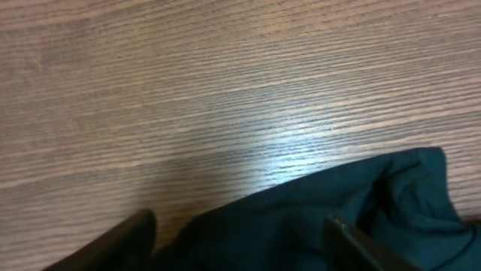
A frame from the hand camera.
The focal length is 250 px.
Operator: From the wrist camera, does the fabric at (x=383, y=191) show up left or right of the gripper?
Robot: right
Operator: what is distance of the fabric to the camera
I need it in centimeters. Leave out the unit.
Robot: 15.7
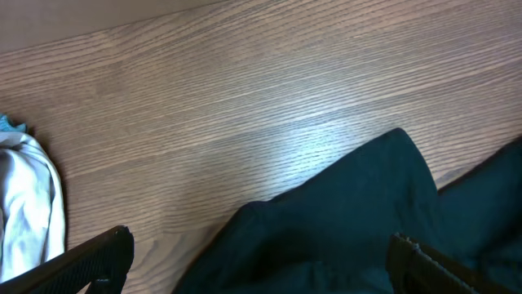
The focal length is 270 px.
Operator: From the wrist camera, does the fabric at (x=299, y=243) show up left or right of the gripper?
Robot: right
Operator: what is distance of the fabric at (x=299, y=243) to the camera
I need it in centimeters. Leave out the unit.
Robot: 27.2
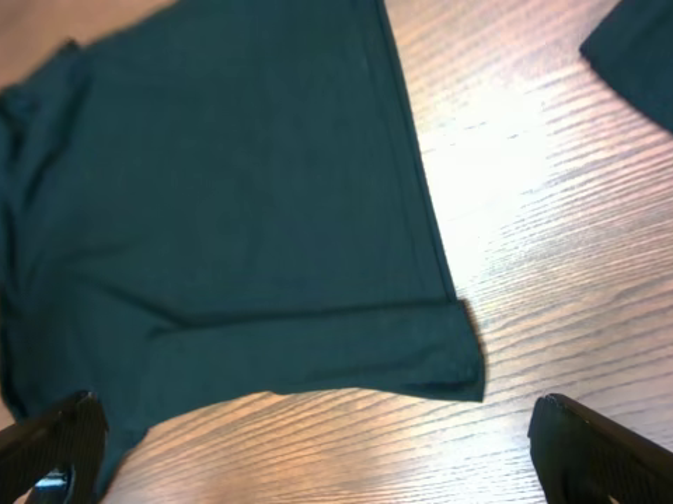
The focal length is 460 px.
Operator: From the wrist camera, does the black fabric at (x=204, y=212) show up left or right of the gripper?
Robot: left
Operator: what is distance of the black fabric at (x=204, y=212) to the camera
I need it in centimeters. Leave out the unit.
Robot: 47.7
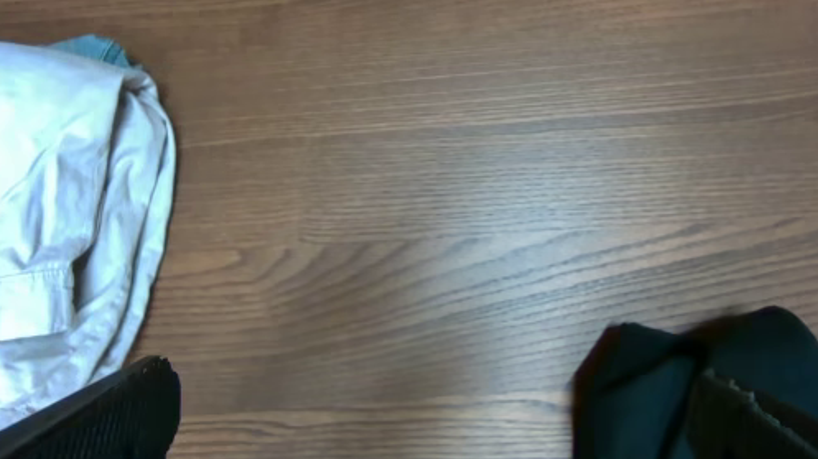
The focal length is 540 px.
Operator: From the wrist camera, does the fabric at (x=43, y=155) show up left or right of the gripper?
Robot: left
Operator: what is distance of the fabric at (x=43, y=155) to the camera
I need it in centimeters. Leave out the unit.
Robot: 35.0
